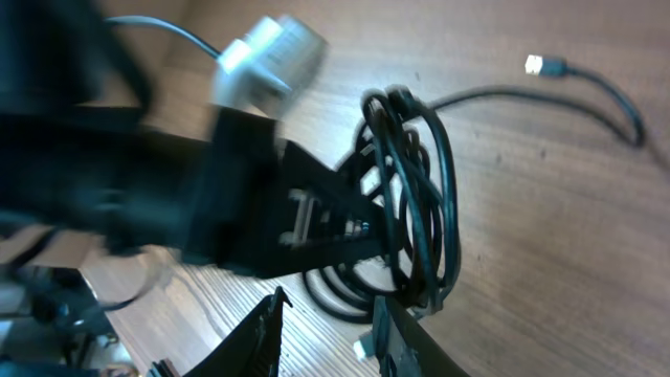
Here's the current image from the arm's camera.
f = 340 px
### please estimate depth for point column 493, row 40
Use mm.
353 mm.

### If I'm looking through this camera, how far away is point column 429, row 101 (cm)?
38 cm.

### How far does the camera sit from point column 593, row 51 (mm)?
302 mm.

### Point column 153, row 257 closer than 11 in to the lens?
No.

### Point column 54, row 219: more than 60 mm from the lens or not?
Yes.

